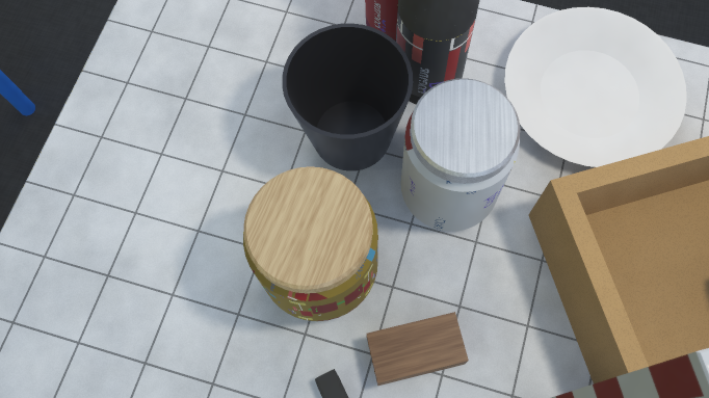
The segment joining the bottle at pixel (438, 10) and the plate at pixel (595, 86) has a length of nineteen centimetres.
The segment joining the spot at (389, 153) and the block at pixel (417, 348) has a length of sixteen centimetres.
The segment joining the spot at (345, 142) and the spot at (218, 154) has a length of fourteen centimetres.
The segment joining the spot at (674, 29) and the spot at (364, 204) has a length of one hundred thirteen centimetres.
The segment joining the spot at (445, 68) and the spot at (681, 1) has a length of one hundred five centimetres.
The depth of the plate at pixel (595, 86) minus the depth of the bottle at pixel (438, 10) comes out to twelve centimetres.
The spot at (681, 1) sits deeper in the scene than the spot at (345, 142), by eighty-seven centimetres.
The camera depth at the block at pixel (417, 348) is forty-nine centimetres.
